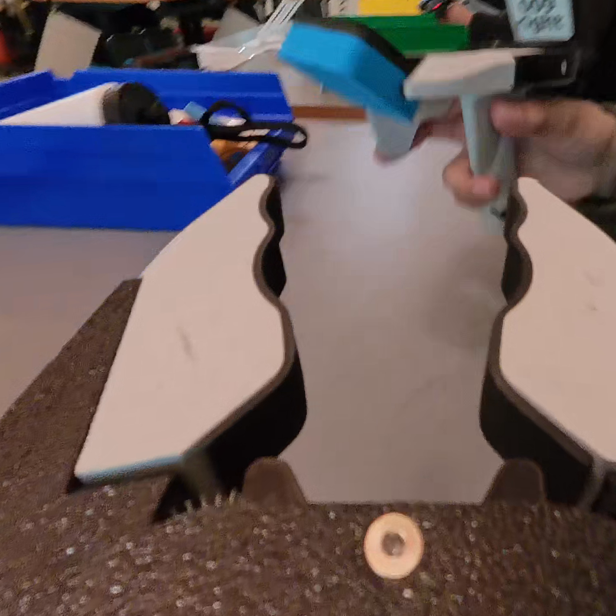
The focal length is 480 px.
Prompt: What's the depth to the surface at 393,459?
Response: That's 24.9 cm.

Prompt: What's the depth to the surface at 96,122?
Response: That's 40.2 cm.

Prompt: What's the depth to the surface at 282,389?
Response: That's 7.5 cm.

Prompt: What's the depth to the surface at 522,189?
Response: That's 10.6 cm.

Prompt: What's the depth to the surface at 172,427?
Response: That's 7.3 cm.

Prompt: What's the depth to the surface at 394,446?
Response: That's 25.4 cm.

